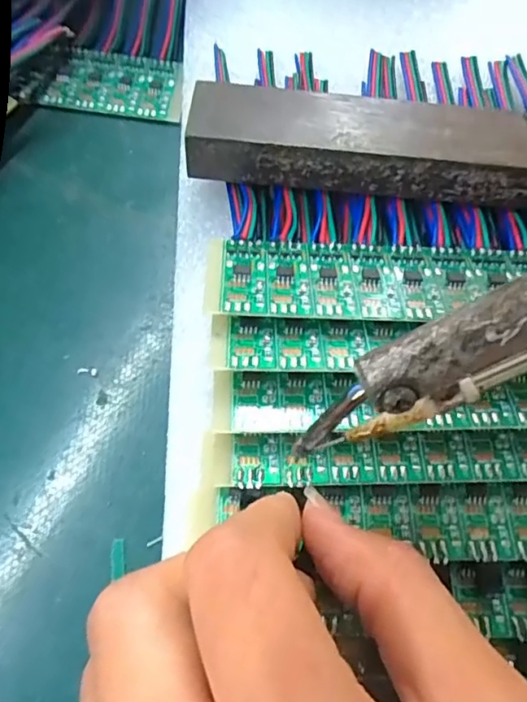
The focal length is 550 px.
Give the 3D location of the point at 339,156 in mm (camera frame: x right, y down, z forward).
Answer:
(23, -58, 163)

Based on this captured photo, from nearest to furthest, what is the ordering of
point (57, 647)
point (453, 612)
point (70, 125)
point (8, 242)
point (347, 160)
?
point (453, 612) → point (57, 647) → point (347, 160) → point (8, 242) → point (70, 125)

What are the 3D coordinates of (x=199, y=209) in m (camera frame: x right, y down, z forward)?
(-0.021, -0.047, 0.182)

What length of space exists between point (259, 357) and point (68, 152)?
0.123m

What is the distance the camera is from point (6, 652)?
0.137 metres

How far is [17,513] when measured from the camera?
0.495 feet

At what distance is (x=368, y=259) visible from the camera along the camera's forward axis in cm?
16.1

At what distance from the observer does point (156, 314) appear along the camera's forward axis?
0.178 metres

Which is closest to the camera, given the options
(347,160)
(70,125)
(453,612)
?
(453,612)

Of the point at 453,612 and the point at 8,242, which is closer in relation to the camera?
the point at 453,612

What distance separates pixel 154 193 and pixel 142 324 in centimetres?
5.2

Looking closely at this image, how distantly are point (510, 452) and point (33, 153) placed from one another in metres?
0.190

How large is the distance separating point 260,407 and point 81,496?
0.058 metres

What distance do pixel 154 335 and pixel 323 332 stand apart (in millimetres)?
58

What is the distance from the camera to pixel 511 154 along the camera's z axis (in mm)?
165

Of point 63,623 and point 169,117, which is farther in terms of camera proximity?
point 169,117

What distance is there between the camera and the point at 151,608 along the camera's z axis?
0.306ft

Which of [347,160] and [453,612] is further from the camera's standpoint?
[347,160]

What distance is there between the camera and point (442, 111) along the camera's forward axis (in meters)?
0.173

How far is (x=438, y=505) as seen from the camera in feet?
0.455

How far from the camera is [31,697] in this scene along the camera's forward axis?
0.133 metres

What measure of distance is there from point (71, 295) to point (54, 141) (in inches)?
2.70

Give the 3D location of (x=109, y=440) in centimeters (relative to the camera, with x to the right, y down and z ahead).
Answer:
(-4.5, 2.6, 16.0)
